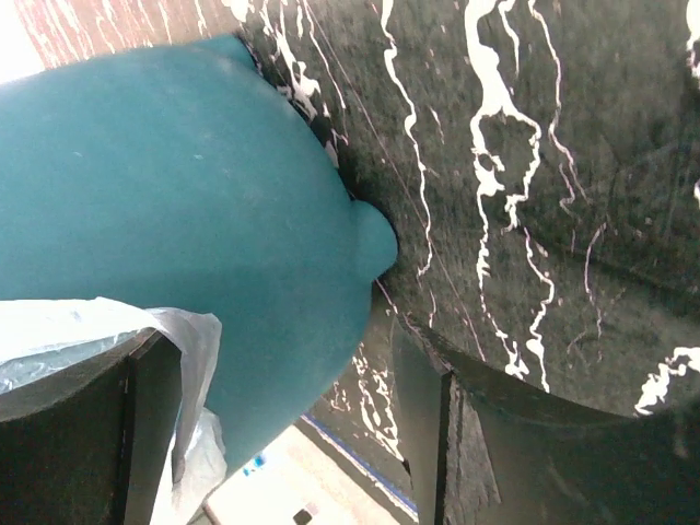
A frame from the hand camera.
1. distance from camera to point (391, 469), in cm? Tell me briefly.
Point (391, 469) lies at roughly 39.0 cm from the camera.
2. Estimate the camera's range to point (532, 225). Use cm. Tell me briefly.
Relative to the camera, point (532, 225) sits at a depth of 16.1 cm.
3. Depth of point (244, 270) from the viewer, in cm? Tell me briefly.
Looking through the camera, point (244, 270) is about 16.4 cm away.
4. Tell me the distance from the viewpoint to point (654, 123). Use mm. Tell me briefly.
Point (654, 123) appears at a camera distance of 119 mm.
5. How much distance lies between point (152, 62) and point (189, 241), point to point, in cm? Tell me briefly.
Taking depth into account, point (152, 62) and point (189, 241) are 8.3 cm apart.
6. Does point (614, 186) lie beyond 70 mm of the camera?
Yes
